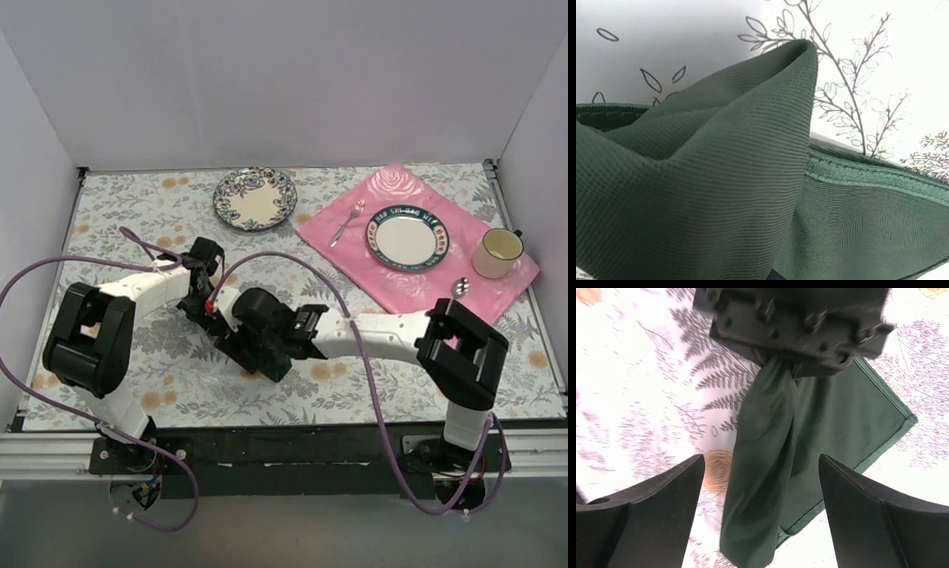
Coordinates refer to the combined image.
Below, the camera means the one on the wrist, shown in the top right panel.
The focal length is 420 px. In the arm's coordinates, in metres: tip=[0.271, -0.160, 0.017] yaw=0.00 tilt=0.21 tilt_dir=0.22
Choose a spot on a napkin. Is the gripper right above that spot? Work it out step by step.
Napkin: pixel (657, 211)
Going straight down, the gripper lands at: (707, 235)
Error right in the picture ≈ -0.016 m
Error up in the picture ≈ 0.066 m
Picture right, in the arm's axes = (cos(yaw), sin(yaw)) = (cos(0.00), sin(0.00)) = (1.000, 0.000)
Picture up, in the arm's axes = (-sin(yaw), cos(yaw)) = (0.000, 1.000)
Move = error right * picture right + error up * picture up = -0.016 * (1.000, 0.000) + 0.066 * (0.000, 1.000) = (-0.016, 0.066) m
Goal = tip + move = (0.271, -0.160) + (-0.016, 0.066) = (0.255, -0.094) m
Distance to move = sqrt((-0.016)^2 + 0.066^2) = 0.068 m
Lined up (within 0.02 m)? 0.068 >= 0.02, so no
